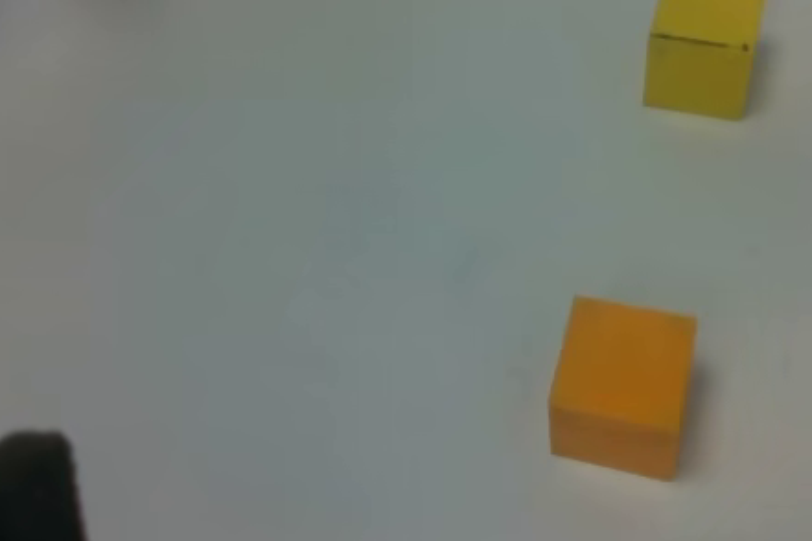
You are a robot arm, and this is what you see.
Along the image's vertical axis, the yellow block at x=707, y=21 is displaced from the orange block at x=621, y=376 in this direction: up.
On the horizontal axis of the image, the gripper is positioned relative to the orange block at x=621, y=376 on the left.
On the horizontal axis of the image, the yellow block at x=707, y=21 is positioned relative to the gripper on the right.
